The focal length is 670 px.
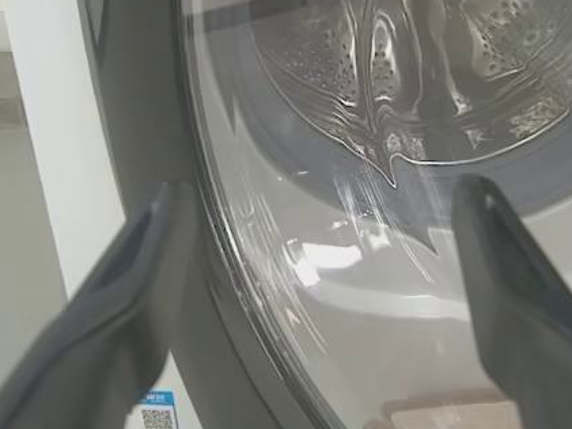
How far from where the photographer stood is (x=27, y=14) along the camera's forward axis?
44.3cm

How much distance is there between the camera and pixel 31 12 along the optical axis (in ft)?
1.45

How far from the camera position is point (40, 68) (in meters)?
0.46

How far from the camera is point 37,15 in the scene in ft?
1.45
